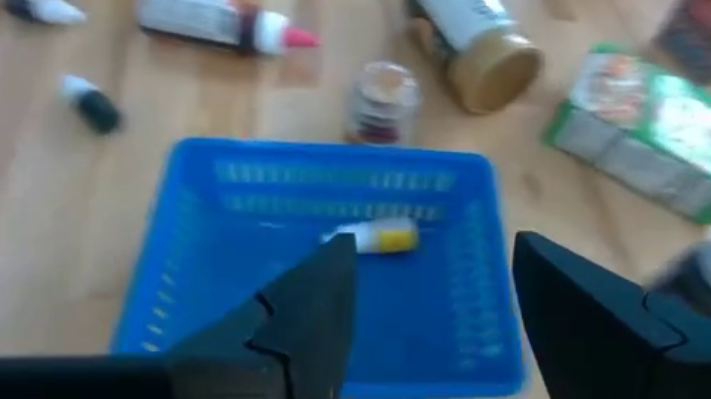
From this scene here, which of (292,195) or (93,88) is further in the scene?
(93,88)

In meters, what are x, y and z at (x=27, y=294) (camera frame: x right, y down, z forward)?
(-0.158, 0.045, 0.249)

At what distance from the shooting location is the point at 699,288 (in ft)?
0.604

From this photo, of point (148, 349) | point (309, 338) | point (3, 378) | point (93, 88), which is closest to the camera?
point (3, 378)

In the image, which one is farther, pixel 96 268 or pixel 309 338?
pixel 96 268

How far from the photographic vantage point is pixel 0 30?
1.130ft

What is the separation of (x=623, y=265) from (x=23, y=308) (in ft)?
1.043

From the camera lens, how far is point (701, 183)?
0.885 ft

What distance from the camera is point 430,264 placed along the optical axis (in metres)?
0.266

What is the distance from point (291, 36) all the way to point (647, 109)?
0.239 m

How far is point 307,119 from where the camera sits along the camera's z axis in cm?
31.8

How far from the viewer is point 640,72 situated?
304 millimetres

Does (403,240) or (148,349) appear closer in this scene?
(148,349)

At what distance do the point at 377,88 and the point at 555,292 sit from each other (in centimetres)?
19.3

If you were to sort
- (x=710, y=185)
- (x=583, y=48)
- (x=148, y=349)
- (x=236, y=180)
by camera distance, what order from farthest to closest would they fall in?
1. (x=583, y=48)
2. (x=710, y=185)
3. (x=236, y=180)
4. (x=148, y=349)

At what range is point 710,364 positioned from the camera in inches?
1.87

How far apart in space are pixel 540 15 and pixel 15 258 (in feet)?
1.329

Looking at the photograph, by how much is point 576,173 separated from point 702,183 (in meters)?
0.073

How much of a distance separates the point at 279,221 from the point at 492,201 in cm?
11.7

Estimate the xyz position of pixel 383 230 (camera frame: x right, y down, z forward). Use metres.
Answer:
(0.016, 0.016, 0.256)

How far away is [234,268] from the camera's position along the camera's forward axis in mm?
260

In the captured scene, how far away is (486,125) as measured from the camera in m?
0.326

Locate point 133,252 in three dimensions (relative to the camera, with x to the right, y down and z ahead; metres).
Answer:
(-0.115, 0.027, 0.264)
